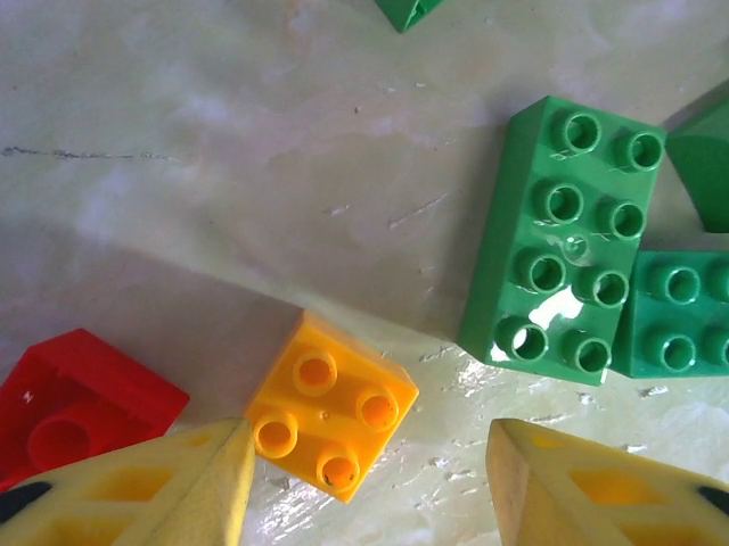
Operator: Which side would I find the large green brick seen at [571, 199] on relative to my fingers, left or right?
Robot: Right.
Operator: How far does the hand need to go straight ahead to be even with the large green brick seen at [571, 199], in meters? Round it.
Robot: About 0.03 meters.
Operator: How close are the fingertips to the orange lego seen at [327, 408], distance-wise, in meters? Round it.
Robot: About 0.01 meters.
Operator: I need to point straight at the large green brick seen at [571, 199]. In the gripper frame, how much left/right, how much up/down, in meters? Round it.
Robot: Right 0.05 meters / up 0.04 meters.
